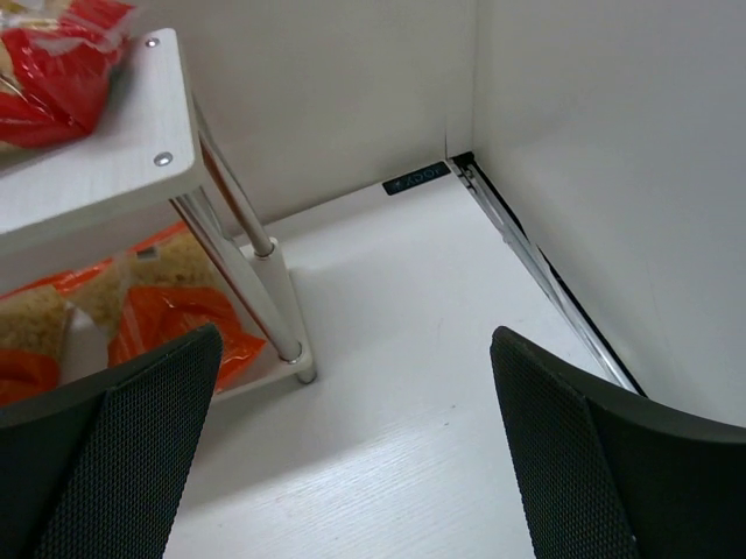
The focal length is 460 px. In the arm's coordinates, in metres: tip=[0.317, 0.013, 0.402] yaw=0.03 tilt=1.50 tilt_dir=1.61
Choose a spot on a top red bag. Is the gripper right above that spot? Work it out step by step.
Top red bag: pixel (53, 70)
Where the gripper would land: (425, 519)
Gap right in the image ≈ -0.194 m
Gap up in the image ≈ 0.195 m
Image right, in the arm's axes = (cos(yaw), sin(yaw)) = (cos(0.03), sin(0.03)) = (1.000, 0.030)
Image up, in the arm's axes = (-sin(yaw), cos(yaw)) = (-0.030, 1.000)
Move = gap right × image right + gap up × image up = -0.194 × (1.000, 0.030) + 0.195 × (-0.030, 1.000) = (-0.200, 0.189) m
Goal = tip + move = (0.317, 0.013) + (-0.200, 0.189) = (0.117, 0.202) m
Length of the move = √((-0.200)² + 0.189²) = 0.275 m
Lined up (within 0.02 m)? 0.275 ≥ 0.02, so no
